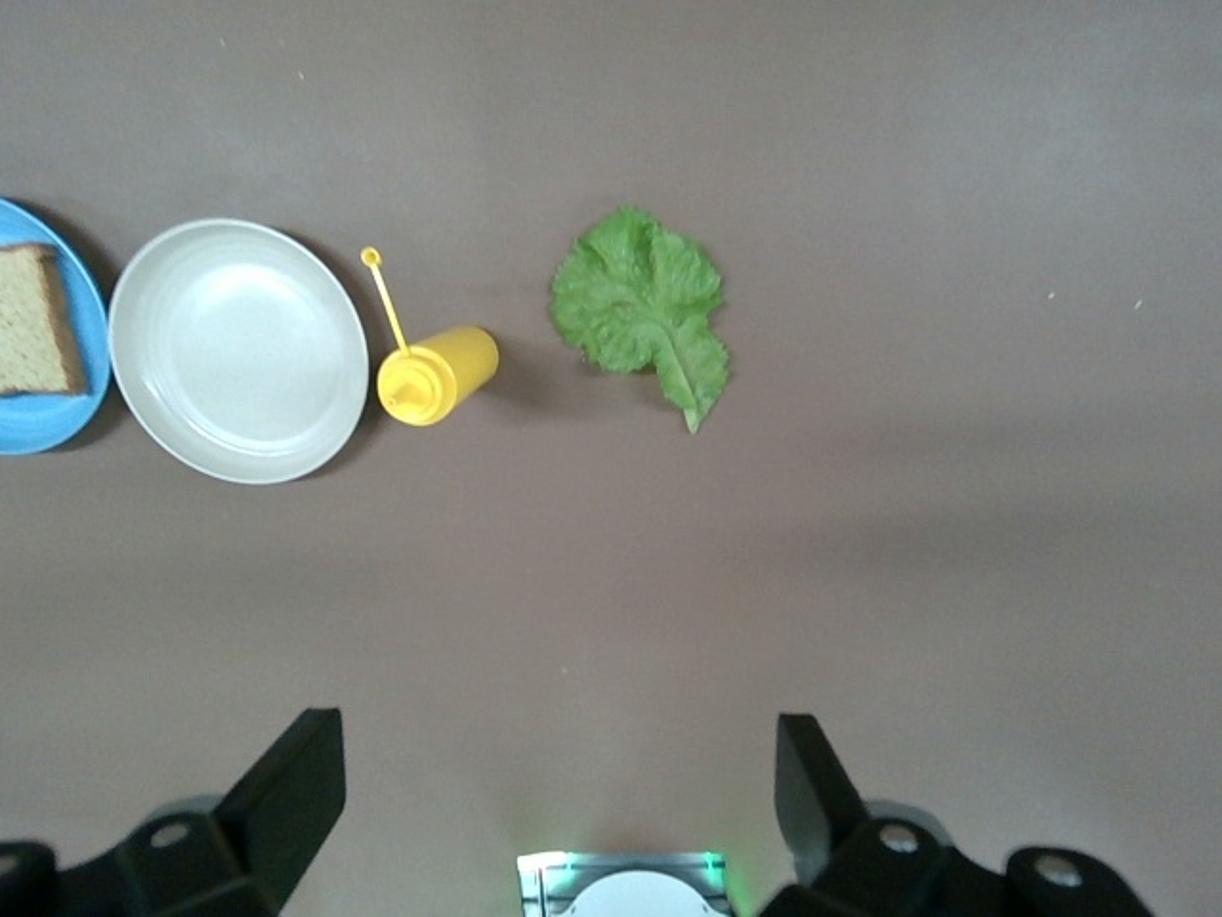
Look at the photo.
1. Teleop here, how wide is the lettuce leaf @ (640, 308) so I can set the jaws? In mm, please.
144 millimeters.
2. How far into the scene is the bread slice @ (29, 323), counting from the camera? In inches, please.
21.9 inches.
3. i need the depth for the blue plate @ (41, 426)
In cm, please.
58.0 centimeters.
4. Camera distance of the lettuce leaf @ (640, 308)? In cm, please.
54.4 centimeters.
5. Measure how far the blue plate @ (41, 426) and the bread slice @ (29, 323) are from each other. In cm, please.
8.1 centimeters.
